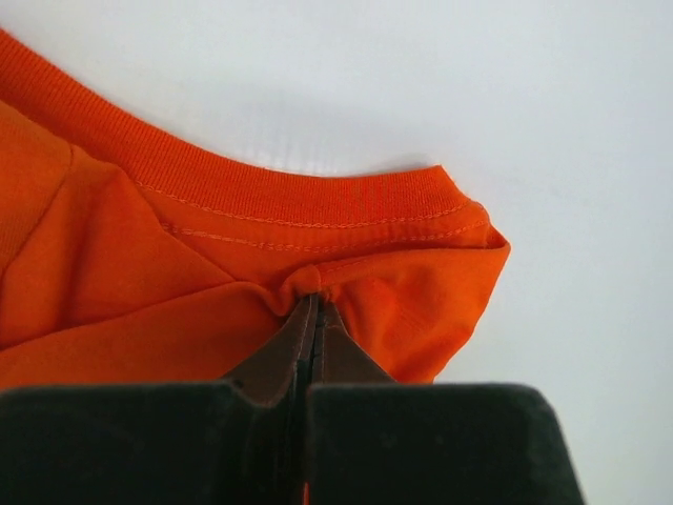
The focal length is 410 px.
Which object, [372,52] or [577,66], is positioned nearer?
[372,52]

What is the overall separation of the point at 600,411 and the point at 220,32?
0.918ft

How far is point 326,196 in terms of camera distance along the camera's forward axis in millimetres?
140

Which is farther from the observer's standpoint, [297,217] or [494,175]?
[494,175]

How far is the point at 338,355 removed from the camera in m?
0.093

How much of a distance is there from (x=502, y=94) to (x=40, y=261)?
172mm

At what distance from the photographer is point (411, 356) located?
163mm

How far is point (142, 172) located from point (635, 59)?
8.82 inches

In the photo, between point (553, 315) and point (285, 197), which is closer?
point (285, 197)

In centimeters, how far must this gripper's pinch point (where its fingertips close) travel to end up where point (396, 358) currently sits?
3.8

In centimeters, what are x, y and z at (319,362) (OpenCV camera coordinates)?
(-0.4, 2.3, 8.9)

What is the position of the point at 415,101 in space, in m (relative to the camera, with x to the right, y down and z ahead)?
(0.027, -0.056, 0.147)

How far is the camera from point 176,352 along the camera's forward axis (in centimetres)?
13.6

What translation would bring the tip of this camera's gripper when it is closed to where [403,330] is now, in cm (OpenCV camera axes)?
(3.1, 0.9, 0.9)

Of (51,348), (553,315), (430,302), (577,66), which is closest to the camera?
(51,348)

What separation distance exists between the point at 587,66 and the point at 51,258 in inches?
8.72

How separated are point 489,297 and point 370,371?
105 millimetres

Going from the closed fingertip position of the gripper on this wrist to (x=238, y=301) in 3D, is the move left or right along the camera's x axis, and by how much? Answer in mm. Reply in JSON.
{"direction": "left", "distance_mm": 28}

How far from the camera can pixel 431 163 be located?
0.155 metres

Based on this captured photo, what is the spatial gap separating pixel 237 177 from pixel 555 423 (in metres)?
0.115

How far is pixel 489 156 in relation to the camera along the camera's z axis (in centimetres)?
16.7

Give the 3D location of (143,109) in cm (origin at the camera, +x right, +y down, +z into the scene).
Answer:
(-5.3, -4.0, 11.1)

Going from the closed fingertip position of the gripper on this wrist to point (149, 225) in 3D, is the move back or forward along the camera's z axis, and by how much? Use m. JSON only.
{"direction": "back", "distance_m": 0.025}

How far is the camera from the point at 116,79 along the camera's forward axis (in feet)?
0.352

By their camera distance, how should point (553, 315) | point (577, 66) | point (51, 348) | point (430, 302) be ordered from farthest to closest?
point (553, 315), point (577, 66), point (430, 302), point (51, 348)

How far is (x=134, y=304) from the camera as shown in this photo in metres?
0.129

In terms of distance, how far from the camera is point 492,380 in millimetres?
196
